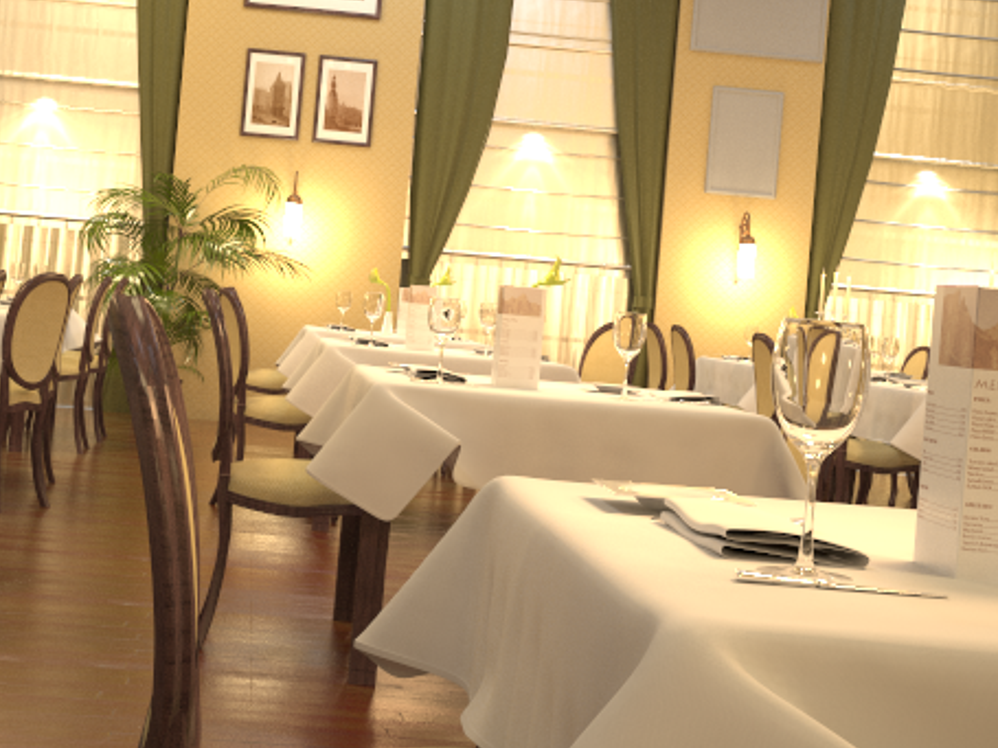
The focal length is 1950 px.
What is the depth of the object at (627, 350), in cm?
509.7
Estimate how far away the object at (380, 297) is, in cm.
1110.5
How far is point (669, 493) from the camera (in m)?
2.21
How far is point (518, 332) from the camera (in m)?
5.24
